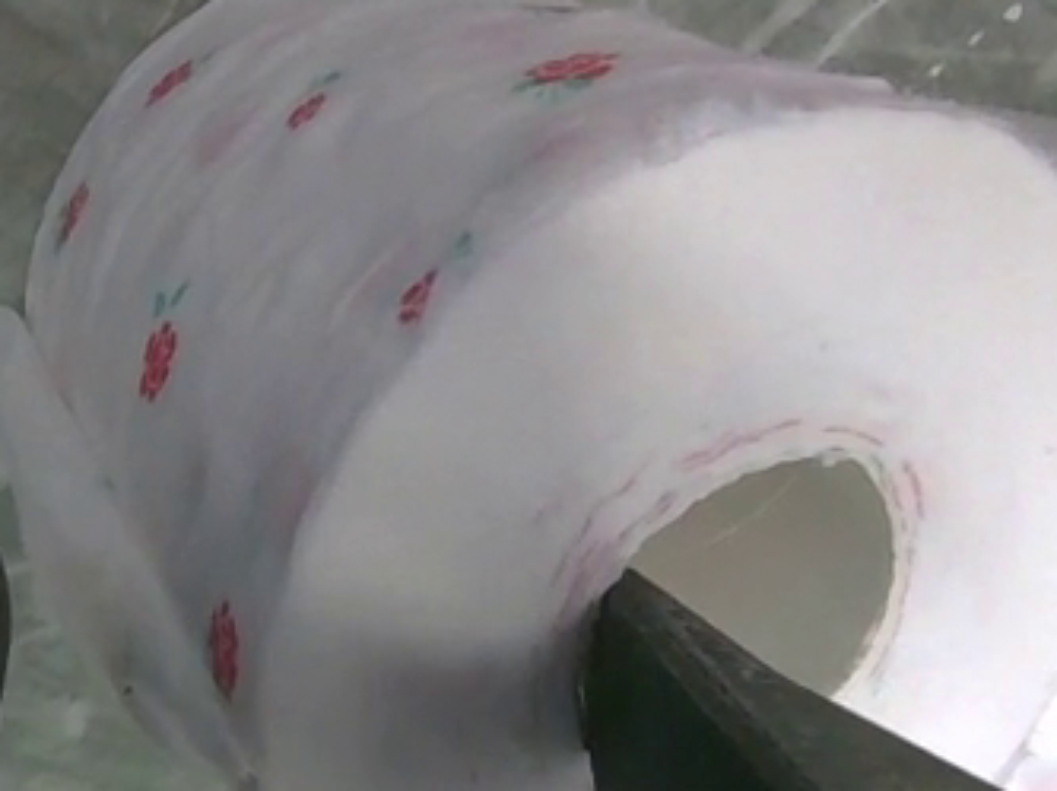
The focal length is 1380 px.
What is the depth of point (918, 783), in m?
0.086
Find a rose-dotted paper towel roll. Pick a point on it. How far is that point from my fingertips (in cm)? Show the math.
Where the fingertips would meet: at (289, 586), depth ≈ 14.9 cm
Rose-dotted paper towel roll: at (503, 265), depth ≈ 11.8 cm
Forward = object depth - fingertip depth = 11.8 - 14.9 = -3.1 cm
Right of the fingertips ≈ 2.0 cm
Down from the fingertips ≈ -3.1 cm
Straight-line distance = √(forward² + right² + down²) = √((-3.1)² + 2.0² + (-3.1)²) = 4.8 cm
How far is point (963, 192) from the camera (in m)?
0.132
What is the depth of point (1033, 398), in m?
0.147
